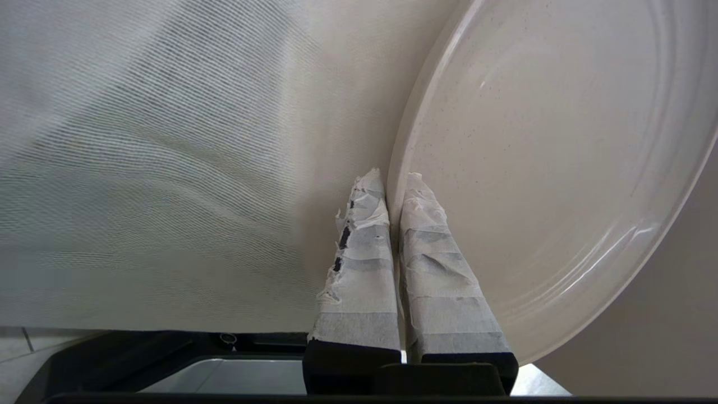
### Determine whether pixel (243, 169) is located at a distance greater than 0.06 m from the camera.
yes

### Pixel (683, 341) and pixel (208, 40): which of them is farther from the lens?
pixel (683, 341)

### How far off is pixel (612, 344) from whoever took this picture?
approx. 0.232 m

### Range to pixel (594, 239)?
approx. 0.218 m

### Please tell me the depth of pixel (618, 90) as seen from the camera.
approx. 0.186 m

